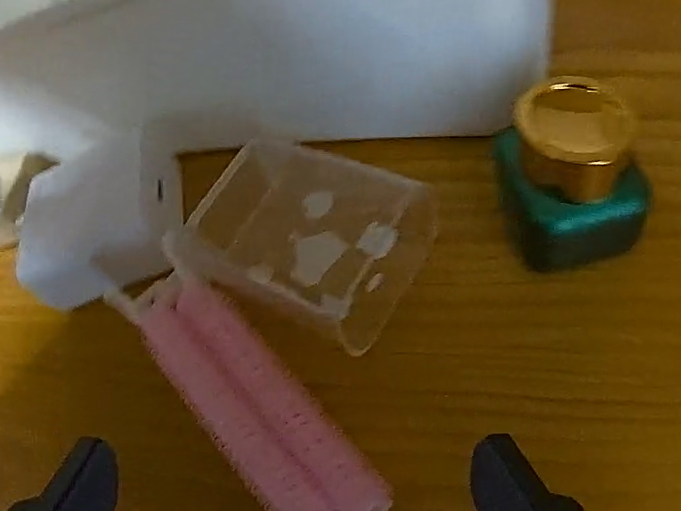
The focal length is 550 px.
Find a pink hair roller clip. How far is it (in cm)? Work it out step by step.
Position in the image: (266, 415)
Edges: (212, 440), (289, 375)
Size in the image = sqrt((289 - 212)**2 + (440 - 375)**2) = 101 px
Real size ~ 2.6 cm
Depth = focal length * real size / size in the image = 550 * 2.6 / 101 = 14.2 cm
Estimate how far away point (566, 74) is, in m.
0.17
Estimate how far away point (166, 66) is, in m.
0.16
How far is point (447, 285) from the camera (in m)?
0.16
